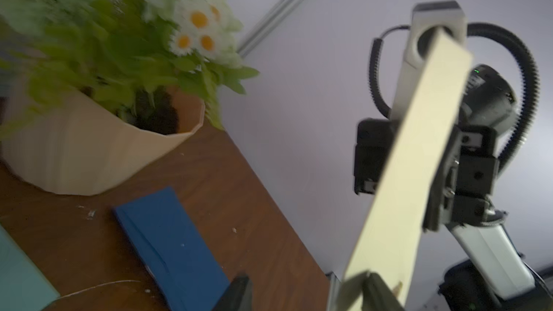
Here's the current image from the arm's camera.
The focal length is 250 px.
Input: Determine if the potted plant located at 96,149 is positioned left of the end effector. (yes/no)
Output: yes
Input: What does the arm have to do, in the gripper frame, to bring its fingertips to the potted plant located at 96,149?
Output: left by 23.8 centimeters, then down by 5.3 centimeters, then forward by 18.3 centimeters
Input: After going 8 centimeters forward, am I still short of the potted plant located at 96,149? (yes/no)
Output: yes
